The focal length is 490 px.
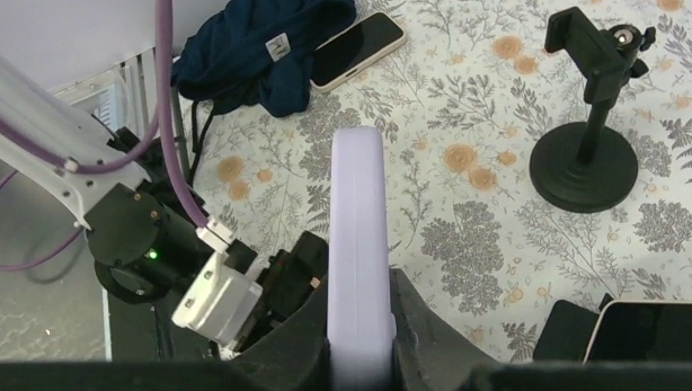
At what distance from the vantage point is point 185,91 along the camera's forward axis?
0.69 metres

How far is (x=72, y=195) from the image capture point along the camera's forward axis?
0.37 metres

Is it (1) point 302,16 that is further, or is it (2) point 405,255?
(1) point 302,16

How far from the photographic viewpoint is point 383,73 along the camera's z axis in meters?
0.68

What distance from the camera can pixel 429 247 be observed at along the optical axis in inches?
21.10

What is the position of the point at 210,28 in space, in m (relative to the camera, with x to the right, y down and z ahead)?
(-0.201, -0.247, 0.746)

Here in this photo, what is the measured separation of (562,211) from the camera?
51.6cm

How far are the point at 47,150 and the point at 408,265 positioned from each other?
34.9cm

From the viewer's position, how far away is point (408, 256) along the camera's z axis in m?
0.54

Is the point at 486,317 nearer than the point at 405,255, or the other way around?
the point at 486,317

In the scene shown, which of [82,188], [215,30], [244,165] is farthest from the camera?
[215,30]

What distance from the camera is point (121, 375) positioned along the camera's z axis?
0.113ft

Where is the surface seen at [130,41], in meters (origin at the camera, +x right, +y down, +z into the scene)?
(-0.345, -0.247, 0.809)

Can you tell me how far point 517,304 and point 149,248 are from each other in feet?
1.15

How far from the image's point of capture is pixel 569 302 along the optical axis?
18.22 inches

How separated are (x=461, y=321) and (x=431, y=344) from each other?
0.43 metres

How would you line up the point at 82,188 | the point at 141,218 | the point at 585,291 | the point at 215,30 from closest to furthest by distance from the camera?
the point at 141,218
the point at 82,188
the point at 585,291
the point at 215,30

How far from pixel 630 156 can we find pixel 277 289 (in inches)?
16.03

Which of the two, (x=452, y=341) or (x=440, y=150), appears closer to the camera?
(x=452, y=341)

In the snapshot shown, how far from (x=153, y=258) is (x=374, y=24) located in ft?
1.66

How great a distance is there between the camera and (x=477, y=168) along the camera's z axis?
1.862ft

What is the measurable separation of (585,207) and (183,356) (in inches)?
18.51

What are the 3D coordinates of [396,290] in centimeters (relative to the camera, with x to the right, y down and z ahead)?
(1.2, 2.3, 11.8)
